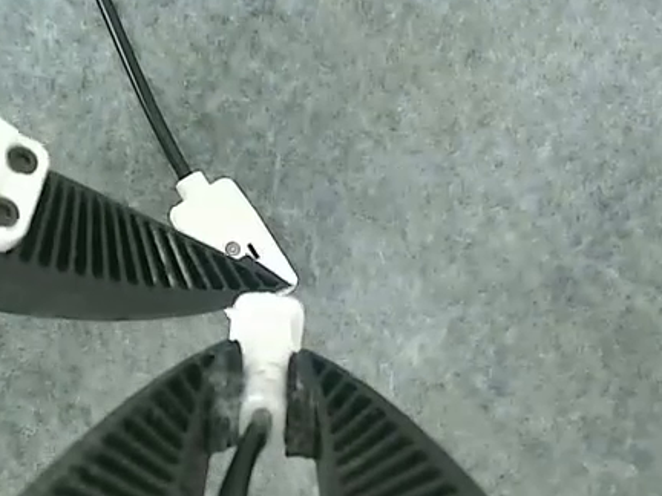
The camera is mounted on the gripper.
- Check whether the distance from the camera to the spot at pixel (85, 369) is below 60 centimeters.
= yes
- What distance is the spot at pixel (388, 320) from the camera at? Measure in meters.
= 0.288
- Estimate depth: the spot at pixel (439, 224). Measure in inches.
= 11.4
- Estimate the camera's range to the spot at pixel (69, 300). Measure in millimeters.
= 125
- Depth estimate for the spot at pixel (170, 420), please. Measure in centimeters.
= 10.4
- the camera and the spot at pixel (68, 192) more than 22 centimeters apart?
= no
